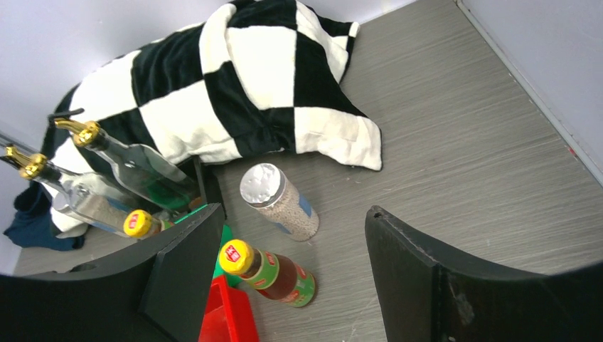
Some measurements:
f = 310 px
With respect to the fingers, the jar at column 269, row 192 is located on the left.
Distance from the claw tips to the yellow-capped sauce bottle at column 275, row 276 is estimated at 20.8 centimetres.
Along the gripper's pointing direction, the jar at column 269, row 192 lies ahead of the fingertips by 13.7 centimetres.
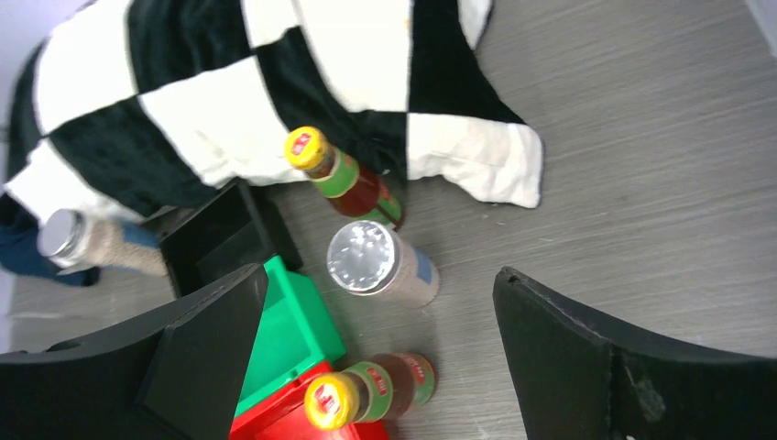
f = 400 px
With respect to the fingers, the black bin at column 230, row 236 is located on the left.
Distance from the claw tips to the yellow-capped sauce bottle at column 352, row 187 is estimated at 20.8 centimetres.
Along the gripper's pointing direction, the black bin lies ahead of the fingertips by 25.3 centimetres.
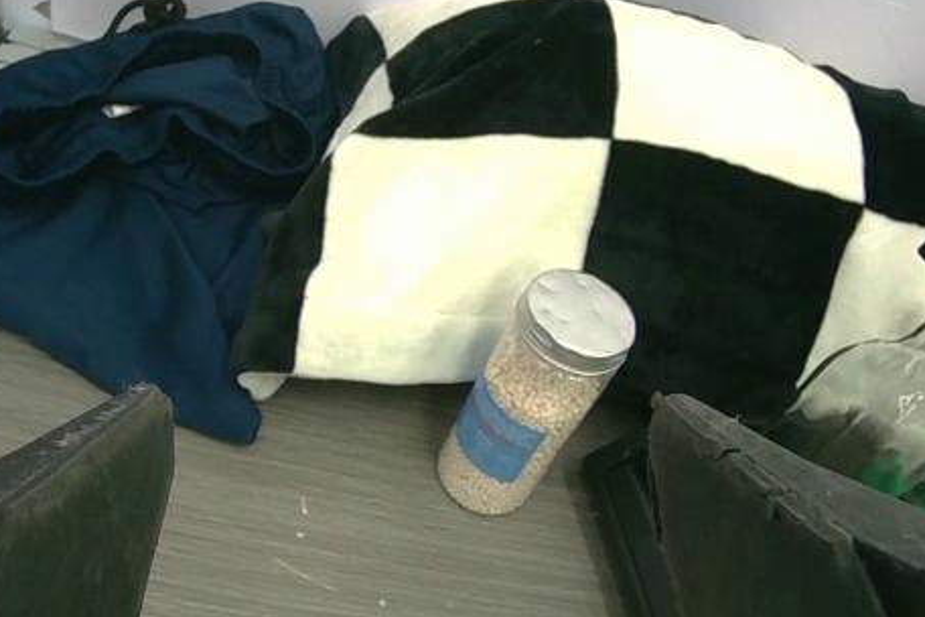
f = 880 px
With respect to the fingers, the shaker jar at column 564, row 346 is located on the right.
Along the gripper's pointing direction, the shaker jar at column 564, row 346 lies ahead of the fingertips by 16.3 centimetres.
